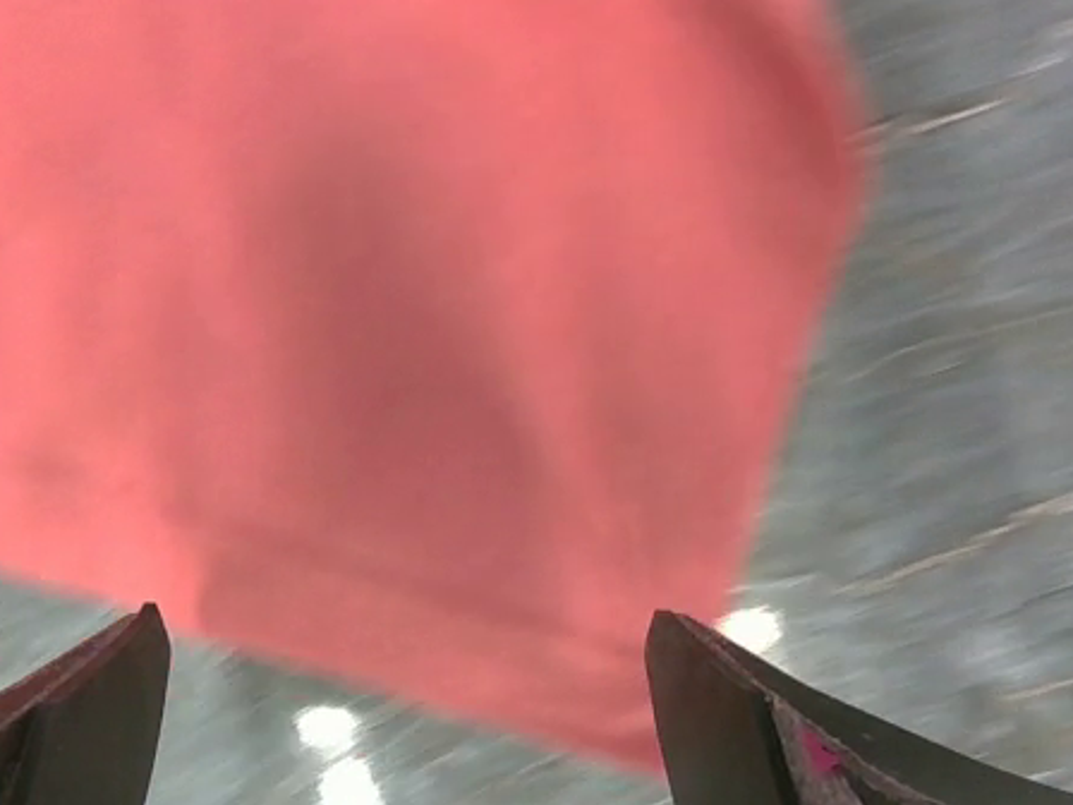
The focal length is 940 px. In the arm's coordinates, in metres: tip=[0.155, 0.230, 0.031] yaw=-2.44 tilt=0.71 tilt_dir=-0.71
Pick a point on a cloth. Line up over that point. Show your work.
Cloth: at (336, 293)
Going straight down, the gripper lands at: (424, 601)
Gap right in the picture ~ -0.014 m
Gap up in the picture ~ 0.055 m
Picture right, in the arm's axes = (cos(yaw), sin(yaw)) = (cos(-2.44), sin(-2.44)) = (-0.764, -0.645)
Picture up, in the arm's axes = (-sin(yaw), cos(yaw)) = (0.645, -0.764)
Move = gap right * picture right + gap up * picture up = -0.014 * (-0.764, -0.645) + 0.055 * (0.645, -0.764) = (0.046, -0.033) m
New position = tip + move = (0.155, 0.230) + (0.046, -0.033) = (0.201, 0.197) m
Distance to move = sqrt(0.046**2 + (-0.033)**2) = 0.057 m
Lined up before moving (within 0.02 m)? 0.057 >= 0.02, so no
